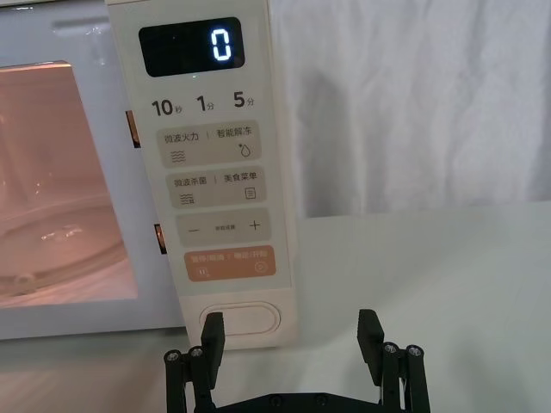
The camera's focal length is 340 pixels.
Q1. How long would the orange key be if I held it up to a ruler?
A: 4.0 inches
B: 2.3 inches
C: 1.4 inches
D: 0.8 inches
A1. B

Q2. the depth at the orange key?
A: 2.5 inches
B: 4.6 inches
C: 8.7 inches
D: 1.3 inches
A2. C

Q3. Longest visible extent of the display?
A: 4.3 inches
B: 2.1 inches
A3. B

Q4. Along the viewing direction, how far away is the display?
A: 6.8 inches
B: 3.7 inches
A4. A

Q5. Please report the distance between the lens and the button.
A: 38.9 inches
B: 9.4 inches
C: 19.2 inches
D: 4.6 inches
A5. B

